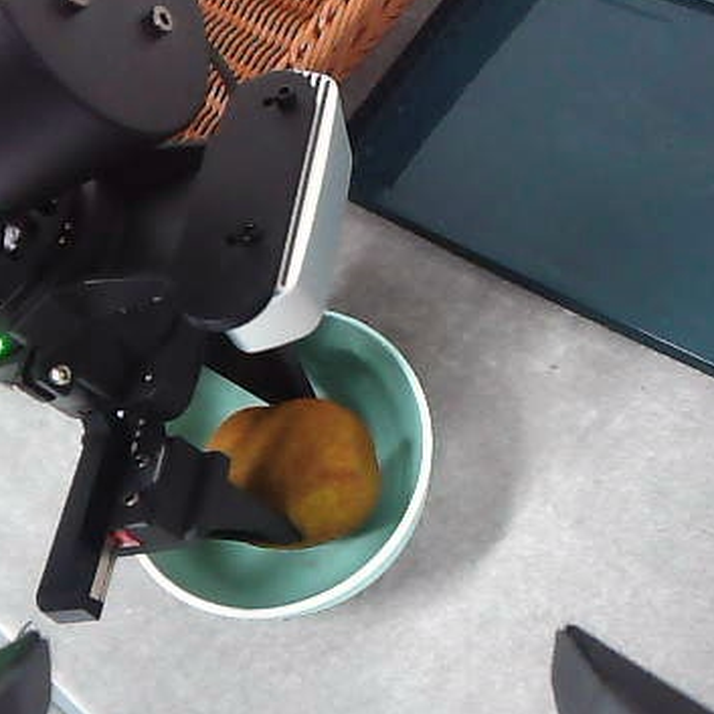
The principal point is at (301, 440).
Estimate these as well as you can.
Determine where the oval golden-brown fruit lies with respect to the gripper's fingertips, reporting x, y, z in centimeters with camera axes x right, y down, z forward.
(-0.1, -2.5, 19.7)
